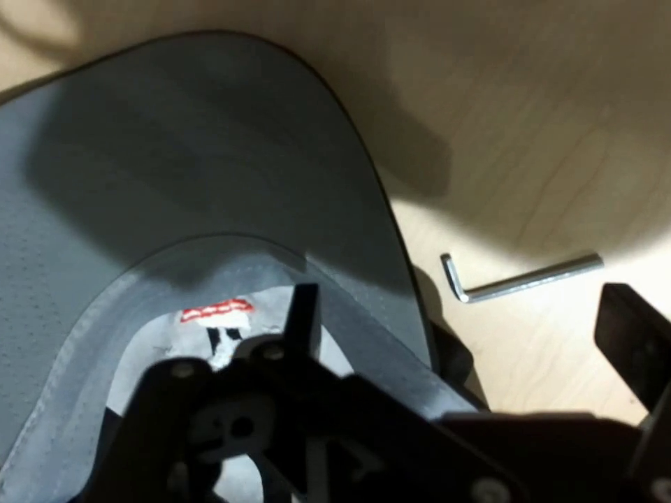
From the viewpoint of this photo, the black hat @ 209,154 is 0.18 metres away.
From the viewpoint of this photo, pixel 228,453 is 0.12 metres away.
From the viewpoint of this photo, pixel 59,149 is 0.18 metres away.
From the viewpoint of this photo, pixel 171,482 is 0.08 metres away.
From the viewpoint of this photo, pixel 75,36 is 0.19 metres away.
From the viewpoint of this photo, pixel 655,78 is 0.17 metres away.
